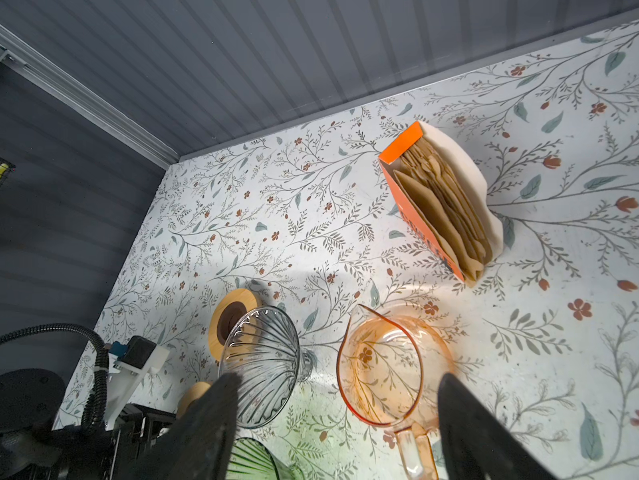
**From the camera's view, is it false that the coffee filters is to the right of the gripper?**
no

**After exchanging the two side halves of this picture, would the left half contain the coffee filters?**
yes

